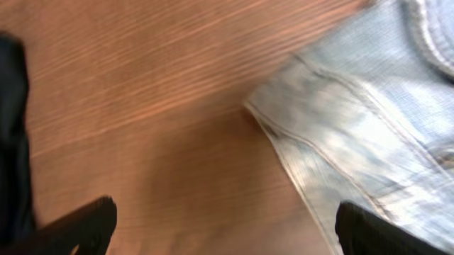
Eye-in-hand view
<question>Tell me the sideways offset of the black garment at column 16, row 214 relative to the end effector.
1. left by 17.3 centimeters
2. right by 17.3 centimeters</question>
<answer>1</answer>
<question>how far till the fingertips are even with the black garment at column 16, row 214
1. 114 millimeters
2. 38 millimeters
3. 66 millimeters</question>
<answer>3</answer>
